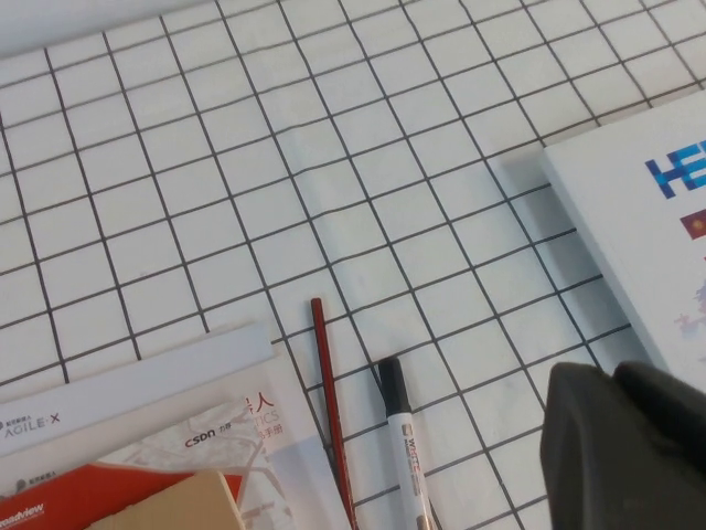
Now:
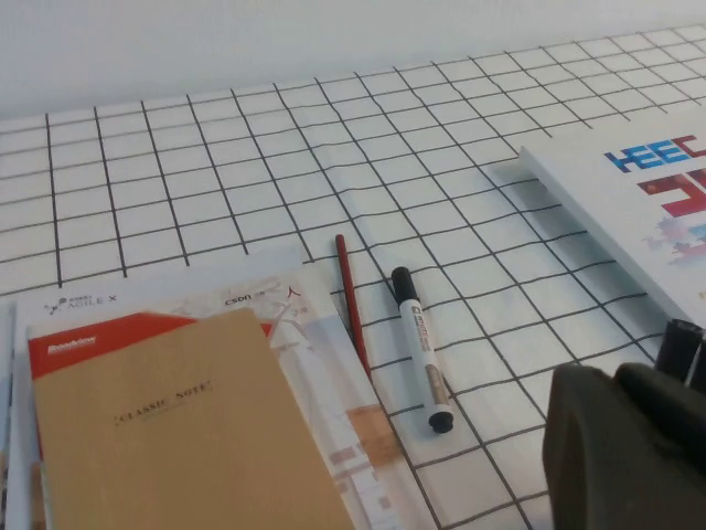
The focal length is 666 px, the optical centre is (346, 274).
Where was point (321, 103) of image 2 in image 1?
[284, 40]
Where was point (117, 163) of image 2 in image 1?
[30, 176]
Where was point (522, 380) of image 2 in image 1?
[520, 512]
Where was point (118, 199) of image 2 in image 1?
[40, 241]
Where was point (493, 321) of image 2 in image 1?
[493, 427]
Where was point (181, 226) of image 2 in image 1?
[123, 286]
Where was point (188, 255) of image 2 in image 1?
[136, 336]
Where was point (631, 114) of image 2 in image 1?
[689, 47]
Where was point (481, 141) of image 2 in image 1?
[491, 110]
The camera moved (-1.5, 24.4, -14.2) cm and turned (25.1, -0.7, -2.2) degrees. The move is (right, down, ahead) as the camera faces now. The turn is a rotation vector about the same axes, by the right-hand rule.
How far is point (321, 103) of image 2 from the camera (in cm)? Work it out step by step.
Same point in image 1: (284, 40)
Lens distortion: small
Without the rotation = (284, 40) rotated by (-25.1, 0.7, 2.2) degrees = (298, 339)
Shift in y = 339 - 103 = 236 px
Pixels from centre = 339 - 274 = 65 px
Depth = (focal length · move down - pixels from centre · move ahead) / shift = (666 · 24.4 - 65 · (-14.2)) / 236 = (16250.4 - (-923)) / 236 = 17173.4 / 236 = 72.8 cm
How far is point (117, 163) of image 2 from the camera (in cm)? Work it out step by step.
Same point in image 1: (30, 176)
Lens distortion: small
Without the rotation = (30, 176) rotated by (-25.1, 0.7, 2.2) degrees = (29, 461)
Shift in y = 461 - 163 = 298 px
Pixels from centre = 461 - 274 = 187 px
Depth = (focal length · move down - pixels from centre · move ahead) / shift = (666 · 24.4 - 187 · (-14.2)) / 298 = (16250.4 - (-2655.4)) / 298 = 18905.8 / 298 = 63.4 cm
